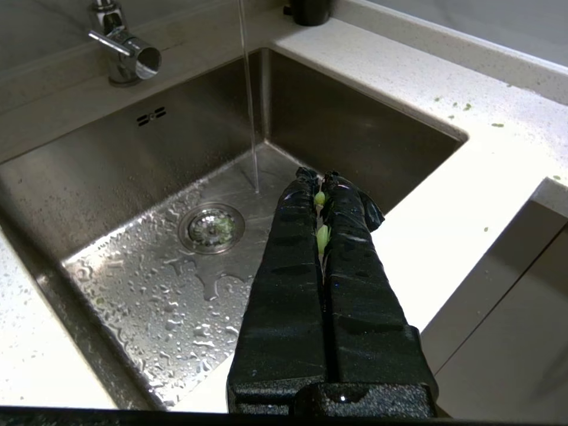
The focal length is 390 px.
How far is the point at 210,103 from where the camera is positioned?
2.181ft

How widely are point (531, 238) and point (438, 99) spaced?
23.1cm

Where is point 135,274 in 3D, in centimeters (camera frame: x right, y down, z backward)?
(-23.1, 9.7, -59.3)

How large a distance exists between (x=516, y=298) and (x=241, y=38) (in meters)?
0.634

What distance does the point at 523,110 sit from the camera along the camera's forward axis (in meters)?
0.545

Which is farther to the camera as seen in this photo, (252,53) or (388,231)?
(252,53)

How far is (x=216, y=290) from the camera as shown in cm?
58.5

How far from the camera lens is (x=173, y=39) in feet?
2.144

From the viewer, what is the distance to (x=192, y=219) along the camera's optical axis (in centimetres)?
67.5

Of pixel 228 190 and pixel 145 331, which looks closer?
pixel 145 331

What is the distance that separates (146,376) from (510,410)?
27.79 inches

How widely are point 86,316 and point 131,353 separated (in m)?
0.088

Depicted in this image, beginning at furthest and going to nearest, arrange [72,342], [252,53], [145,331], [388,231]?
[252,53], [145,331], [388,231], [72,342]

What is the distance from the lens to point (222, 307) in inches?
22.29

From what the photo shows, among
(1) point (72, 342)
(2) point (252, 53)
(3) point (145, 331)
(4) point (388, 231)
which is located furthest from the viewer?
(2) point (252, 53)

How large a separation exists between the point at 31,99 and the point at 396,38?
0.592 metres

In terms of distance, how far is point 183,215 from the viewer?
680 millimetres

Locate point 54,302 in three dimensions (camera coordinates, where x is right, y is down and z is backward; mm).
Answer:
(-228, 89, -374)

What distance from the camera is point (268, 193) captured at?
0.722 metres

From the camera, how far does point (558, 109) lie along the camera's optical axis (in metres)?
0.545

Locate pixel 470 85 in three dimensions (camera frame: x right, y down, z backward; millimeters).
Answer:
(282, -193, -586)

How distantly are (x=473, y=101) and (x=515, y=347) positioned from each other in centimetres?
42.4

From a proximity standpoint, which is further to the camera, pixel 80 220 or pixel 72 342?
pixel 80 220
